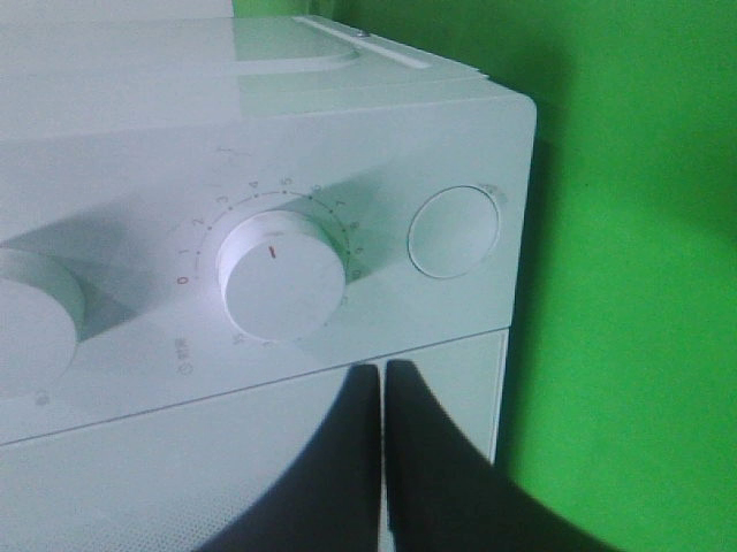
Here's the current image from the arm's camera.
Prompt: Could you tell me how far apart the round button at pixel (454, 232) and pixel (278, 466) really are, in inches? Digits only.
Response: 4.4

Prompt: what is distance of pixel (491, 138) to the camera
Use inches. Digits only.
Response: 7.3

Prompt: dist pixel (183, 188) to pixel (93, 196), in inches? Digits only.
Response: 0.9

